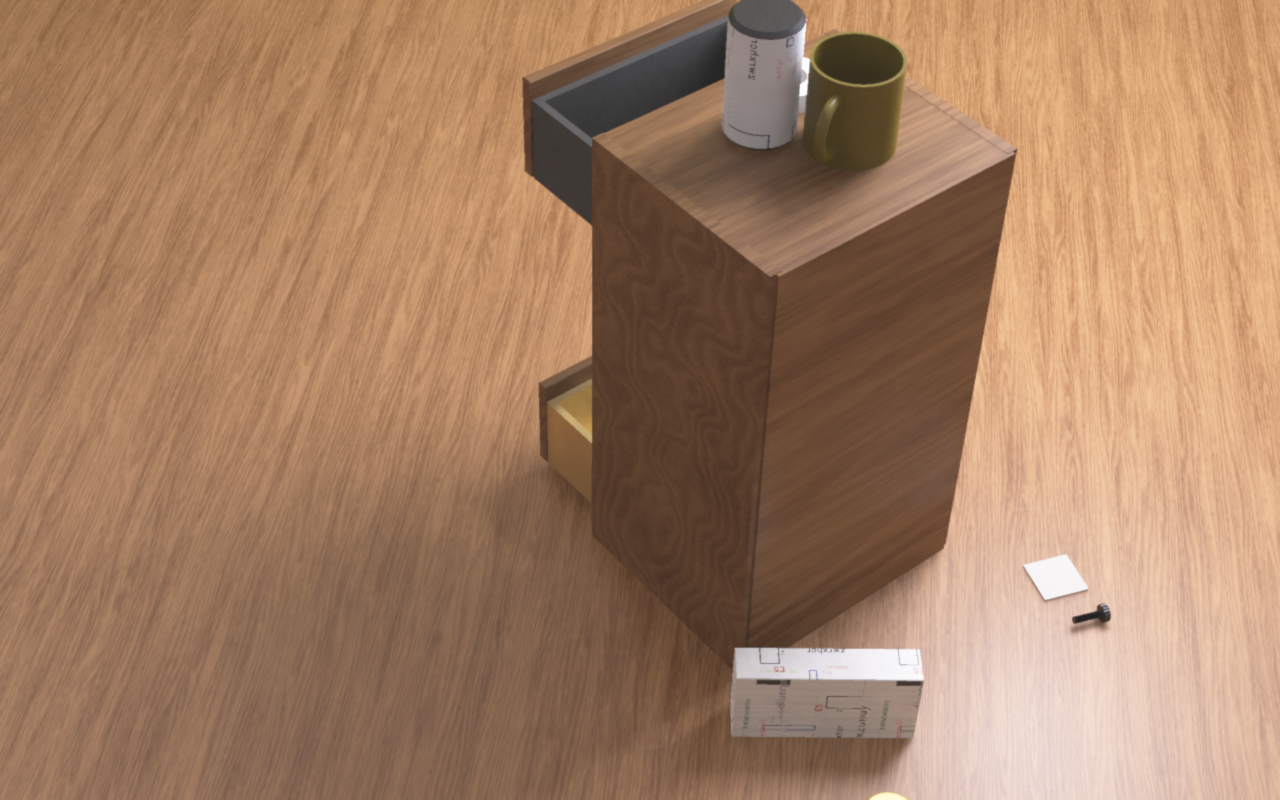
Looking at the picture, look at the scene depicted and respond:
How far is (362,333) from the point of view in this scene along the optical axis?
2353mm

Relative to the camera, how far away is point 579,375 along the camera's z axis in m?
2.14

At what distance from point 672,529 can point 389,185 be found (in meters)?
0.79

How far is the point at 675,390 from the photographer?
184.9 centimetres

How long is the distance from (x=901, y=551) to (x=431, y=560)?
0.49 meters

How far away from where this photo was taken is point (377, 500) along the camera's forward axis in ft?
7.08

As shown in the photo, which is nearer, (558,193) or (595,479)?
(558,193)

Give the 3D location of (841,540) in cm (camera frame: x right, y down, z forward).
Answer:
(19.7, 13.7, 196.7)

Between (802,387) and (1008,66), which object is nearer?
(802,387)

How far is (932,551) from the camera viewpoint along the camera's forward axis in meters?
2.11

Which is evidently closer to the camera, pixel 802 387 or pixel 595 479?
pixel 802 387

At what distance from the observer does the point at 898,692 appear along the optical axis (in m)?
1.89

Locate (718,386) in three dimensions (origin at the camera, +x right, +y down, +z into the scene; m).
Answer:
(0.069, -0.012, 1.783)

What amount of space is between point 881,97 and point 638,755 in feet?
2.19

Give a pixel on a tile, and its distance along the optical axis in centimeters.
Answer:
(1055, 578), 209.1 centimeters

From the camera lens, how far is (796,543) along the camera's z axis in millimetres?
1912

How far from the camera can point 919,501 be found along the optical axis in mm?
2026

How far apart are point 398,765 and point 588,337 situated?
634mm

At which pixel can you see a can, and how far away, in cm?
(763, 73), 170.5 cm
